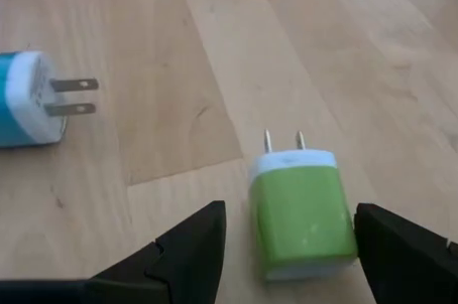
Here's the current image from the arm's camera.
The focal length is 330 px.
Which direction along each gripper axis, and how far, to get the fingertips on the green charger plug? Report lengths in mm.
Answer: Right 2 mm, then up 7 mm, then back 10 mm.
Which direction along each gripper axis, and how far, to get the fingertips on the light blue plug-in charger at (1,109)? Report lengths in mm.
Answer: Left 98 mm, then up 33 mm, then forward 13 mm.
